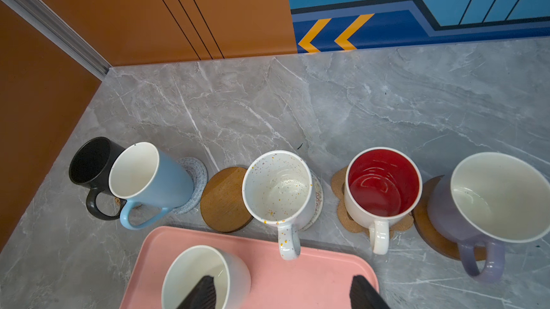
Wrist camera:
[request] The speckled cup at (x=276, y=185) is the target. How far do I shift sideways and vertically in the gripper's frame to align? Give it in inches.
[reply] The alignment correction needed for the speckled cup at (x=276, y=185) in the tool frame is 0.5 inches left and 4.1 inches down.
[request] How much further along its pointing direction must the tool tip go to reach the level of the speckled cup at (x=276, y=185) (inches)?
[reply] 9.6 inches in the pointing direction.
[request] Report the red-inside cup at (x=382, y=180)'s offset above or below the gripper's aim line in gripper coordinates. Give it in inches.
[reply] For the arm to point straight at the red-inside cup at (x=382, y=180), its up/down shift in the tool frame is 3.0 inches down.
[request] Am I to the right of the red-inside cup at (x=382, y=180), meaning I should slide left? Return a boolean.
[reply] False
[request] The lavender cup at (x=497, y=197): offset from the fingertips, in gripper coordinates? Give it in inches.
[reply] The fingertips will meet the lavender cup at (x=497, y=197) after a gripper-frame move of 10.4 inches right, 2.6 inches down and 6.1 inches forward.
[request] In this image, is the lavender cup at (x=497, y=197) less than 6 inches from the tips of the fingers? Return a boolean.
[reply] False
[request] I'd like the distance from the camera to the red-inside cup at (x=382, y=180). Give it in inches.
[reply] The camera is 12.5 inches from the red-inside cup at (x=382, y=180).
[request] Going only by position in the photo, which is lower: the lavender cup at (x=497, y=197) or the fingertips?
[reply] The fingertips are lower in the photo.
